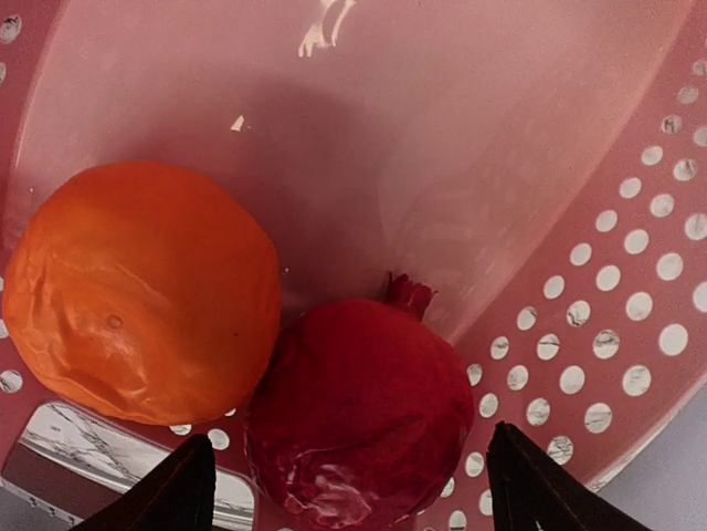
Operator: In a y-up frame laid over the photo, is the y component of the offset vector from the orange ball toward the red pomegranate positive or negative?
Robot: negative
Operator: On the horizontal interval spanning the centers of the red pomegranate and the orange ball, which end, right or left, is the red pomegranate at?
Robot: right
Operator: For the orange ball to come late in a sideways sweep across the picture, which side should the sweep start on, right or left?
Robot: right
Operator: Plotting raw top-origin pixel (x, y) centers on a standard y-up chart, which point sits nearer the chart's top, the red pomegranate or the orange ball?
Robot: the red pomegranate
